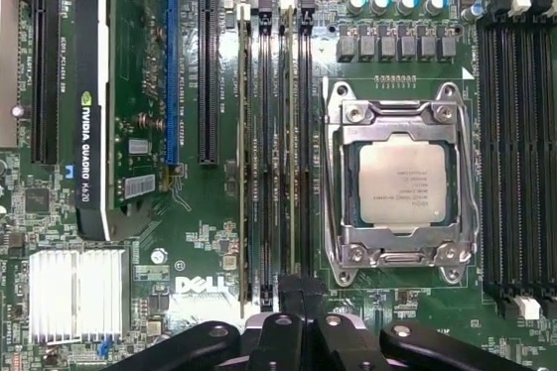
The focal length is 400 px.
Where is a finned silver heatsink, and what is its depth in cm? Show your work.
Location: (79, 289)
Endpoints: (28, 297), (128, 296)
Apparent size = √((128 - 28)² + (297 - 296)²) = 100 px
Physical size ≈ 4.5 cm
Distance = focal length · physical size / apparent size = 400 · 4.5 / 100 = 18.0 cm
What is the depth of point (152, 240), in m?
0.197
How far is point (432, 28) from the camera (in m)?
0.204
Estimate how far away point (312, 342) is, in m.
0.116
